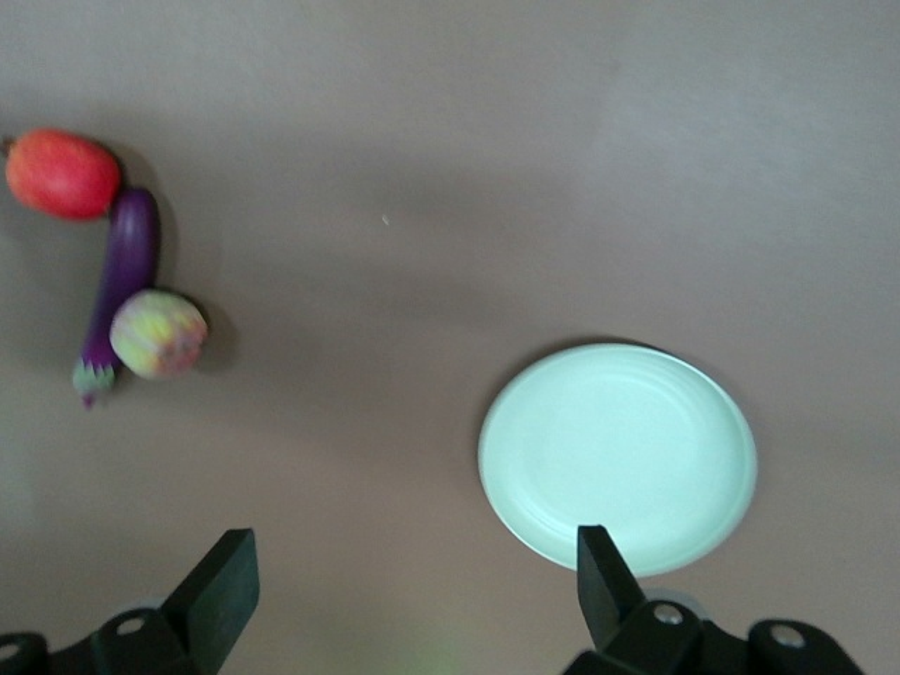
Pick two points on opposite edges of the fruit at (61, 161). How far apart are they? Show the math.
Physical size ≈ 6.7 cm
Edge pixels: (45, 211), (71, 133)
Apparent size = √((71 − 45)² + (211 − 133)²) = 82 px
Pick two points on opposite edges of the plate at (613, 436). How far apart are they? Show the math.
Physical size ≈ 22.9 cm
Edge pixels: (480, 443), (756, 474)
Apparent size = √((756 − 480)² + (474 − 443)²) = 278 px
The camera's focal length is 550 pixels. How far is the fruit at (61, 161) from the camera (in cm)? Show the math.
Depth = focal length × physical size ÷ apparent size = 550 × 6.7 ÷ 82 = 44.9 cm
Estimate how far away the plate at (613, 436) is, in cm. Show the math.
Depth = focal length × physical size ÷ apparent size = 550 × 22.9 ÷ 278 = 45.3 cm
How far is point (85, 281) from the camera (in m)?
0.540
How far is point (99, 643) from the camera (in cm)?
9.9
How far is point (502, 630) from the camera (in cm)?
57.8
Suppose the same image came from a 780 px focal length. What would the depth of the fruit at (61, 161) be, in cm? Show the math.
Depth = focal length × physical size ÷ apparent size = 780 × 6.7 ÷ 82 = 63.7 cm
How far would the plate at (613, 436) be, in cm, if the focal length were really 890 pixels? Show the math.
Depth = focal length × physical size ÷ apparent size = 890 × 22.9 ÷ 278 = 73.3 cm
